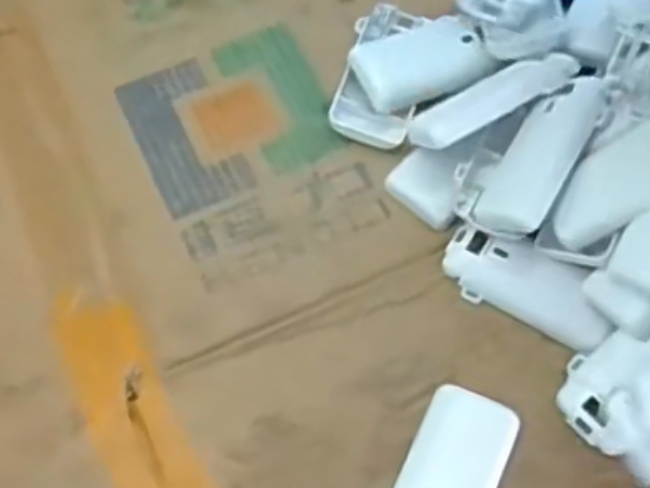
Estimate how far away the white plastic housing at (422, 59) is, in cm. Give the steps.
Edges: (360, 85), (482, 41)
True size ≈ 7.5 cm
Apparent size = √((482 - 360)² + (85 - 41)²) = 130 px
Focal length ≈ 940 px
Distance = focal length × true size / apparent size = 940 × 7.5 / 130 = 54.2 cm
